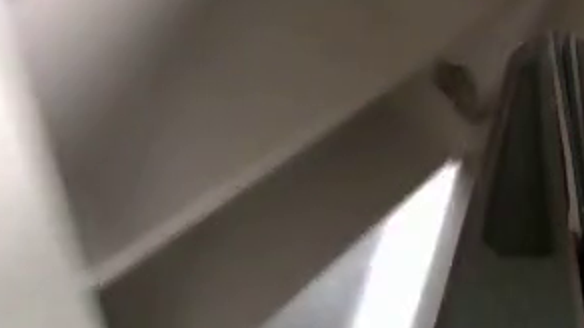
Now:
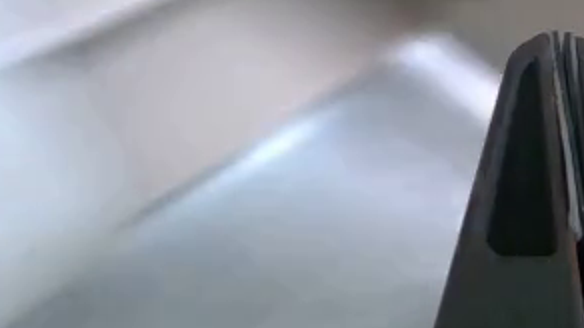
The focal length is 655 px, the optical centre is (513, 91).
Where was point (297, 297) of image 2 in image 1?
out of view
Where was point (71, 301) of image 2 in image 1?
out of view
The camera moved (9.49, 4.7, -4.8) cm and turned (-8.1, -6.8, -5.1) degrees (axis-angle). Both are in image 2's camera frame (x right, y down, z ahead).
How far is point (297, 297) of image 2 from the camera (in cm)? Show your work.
In image 1: out of view, so can't triangulate
Depth by eye ~ 71.5 cm
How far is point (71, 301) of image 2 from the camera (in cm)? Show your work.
In image 1: out of view, so can't triangulate
Depth by eye ~ 64.3 cm
